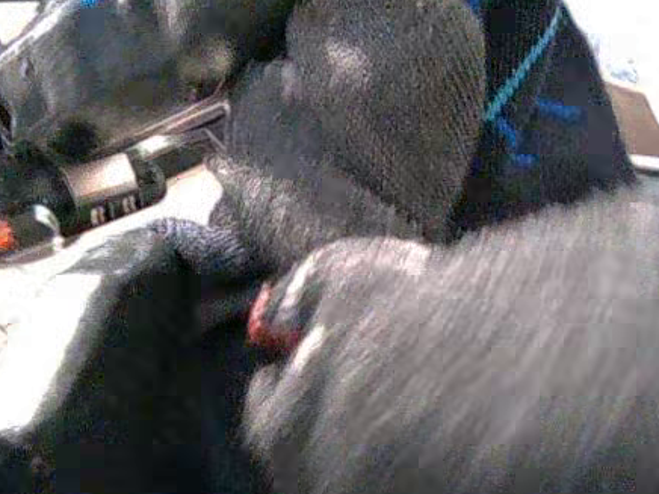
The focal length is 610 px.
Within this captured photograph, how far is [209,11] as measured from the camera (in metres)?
0.088

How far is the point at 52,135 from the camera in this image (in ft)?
0.360

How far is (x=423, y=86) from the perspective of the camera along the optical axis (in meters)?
0.084

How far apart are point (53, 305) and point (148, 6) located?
0.048m

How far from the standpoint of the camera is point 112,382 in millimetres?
65

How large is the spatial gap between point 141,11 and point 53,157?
4.0 centimetres

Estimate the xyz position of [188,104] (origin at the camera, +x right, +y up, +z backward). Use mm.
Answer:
(-23, 23, -101)

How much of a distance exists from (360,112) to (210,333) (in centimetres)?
3.7

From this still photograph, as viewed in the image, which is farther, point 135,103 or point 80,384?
point 135,103

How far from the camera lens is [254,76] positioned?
94mm

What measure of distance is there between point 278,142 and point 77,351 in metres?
0.043

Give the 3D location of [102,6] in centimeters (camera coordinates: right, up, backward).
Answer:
(-3.4, 3.6, -9.3)

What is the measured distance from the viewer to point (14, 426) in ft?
0.182

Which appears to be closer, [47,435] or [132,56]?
[47,435]

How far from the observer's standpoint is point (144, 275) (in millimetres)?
77

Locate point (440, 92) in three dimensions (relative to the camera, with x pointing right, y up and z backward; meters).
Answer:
(0.015, 0.021, -0.084)

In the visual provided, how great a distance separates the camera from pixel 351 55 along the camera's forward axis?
0.086 metres

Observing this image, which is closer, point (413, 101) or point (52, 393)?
point (52, 393)

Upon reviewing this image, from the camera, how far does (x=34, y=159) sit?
117mm

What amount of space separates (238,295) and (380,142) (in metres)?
0.030
